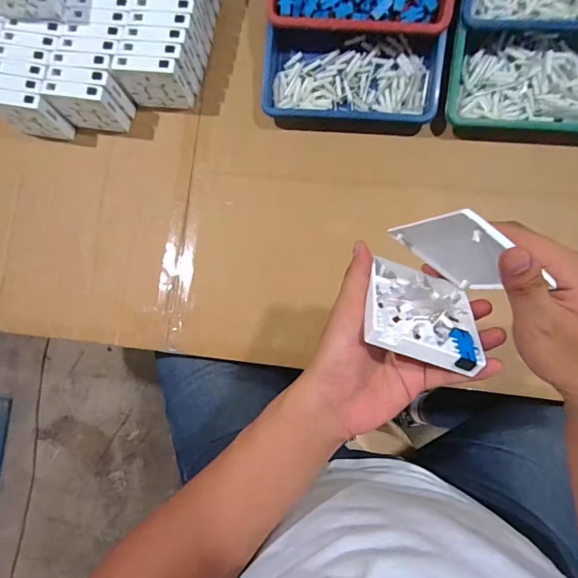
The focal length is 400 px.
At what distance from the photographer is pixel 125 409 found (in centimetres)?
131.2

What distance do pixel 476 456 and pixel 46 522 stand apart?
1.395m

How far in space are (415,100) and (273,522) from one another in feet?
1.774

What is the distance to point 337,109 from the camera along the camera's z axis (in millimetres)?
586

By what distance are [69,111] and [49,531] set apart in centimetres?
133.0

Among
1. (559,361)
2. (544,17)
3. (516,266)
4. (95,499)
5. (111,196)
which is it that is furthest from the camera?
(95,499)

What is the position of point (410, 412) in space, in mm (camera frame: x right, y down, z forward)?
(293, 300, 977)

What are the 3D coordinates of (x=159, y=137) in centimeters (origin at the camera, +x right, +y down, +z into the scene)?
(-19.7, -22.9, 61.3)

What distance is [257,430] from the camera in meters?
0.317

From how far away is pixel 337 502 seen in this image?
34.6 cm

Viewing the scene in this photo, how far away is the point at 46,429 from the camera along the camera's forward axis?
127.5 centimetres

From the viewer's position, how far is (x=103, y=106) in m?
0.552

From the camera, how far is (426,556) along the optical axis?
0.925 feet

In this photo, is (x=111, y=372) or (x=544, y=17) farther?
(x=111, y=372)

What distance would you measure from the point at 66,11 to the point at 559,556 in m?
0.898

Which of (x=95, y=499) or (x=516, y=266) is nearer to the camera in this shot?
(x=516, y=266)

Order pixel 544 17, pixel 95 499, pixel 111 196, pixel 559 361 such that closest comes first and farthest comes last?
1. pixel 559 361
2. pixel 544 17
3. pixel 111 196
4. pixel 95 499

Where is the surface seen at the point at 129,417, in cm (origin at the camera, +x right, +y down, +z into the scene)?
(-51.9, 42.1, 130.4)

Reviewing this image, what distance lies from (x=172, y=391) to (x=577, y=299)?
19.96 inches

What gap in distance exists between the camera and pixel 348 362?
0.956 feet

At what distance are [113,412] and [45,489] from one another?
33.1 cm

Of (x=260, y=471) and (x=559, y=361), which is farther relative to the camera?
(x=260, y=471)

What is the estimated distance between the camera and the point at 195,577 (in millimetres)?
306
